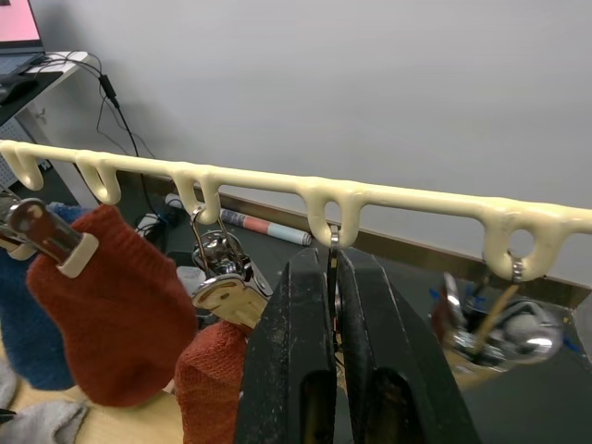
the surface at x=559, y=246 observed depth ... 3.7 in
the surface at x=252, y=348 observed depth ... 2.6 in
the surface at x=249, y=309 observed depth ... 5.1 in
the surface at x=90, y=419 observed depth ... 12.1 in
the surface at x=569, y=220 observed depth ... 3.5 in
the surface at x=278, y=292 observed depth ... 3.2 in
